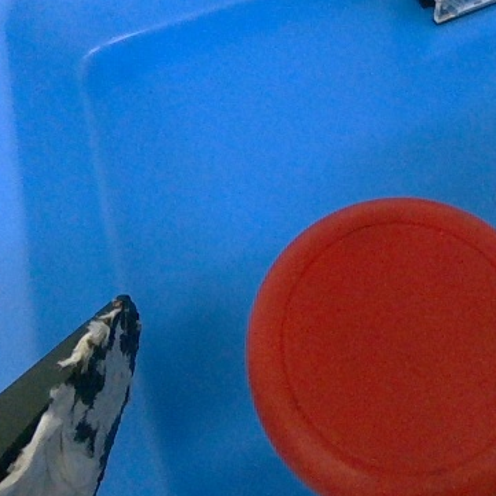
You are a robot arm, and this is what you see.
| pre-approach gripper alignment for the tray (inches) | left 2; up 0 |
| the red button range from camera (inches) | 3 |
